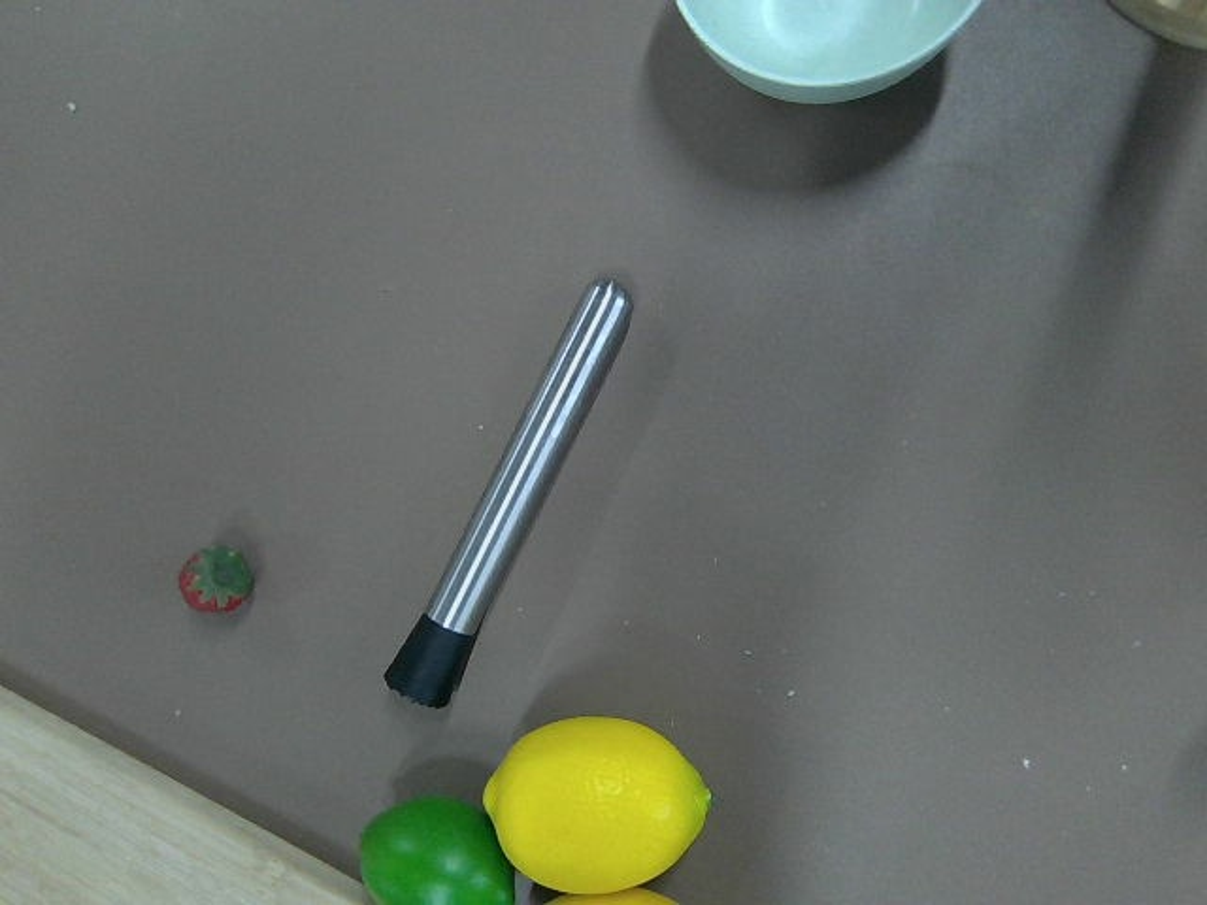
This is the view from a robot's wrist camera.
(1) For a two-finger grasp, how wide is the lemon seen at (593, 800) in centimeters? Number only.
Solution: 7.4
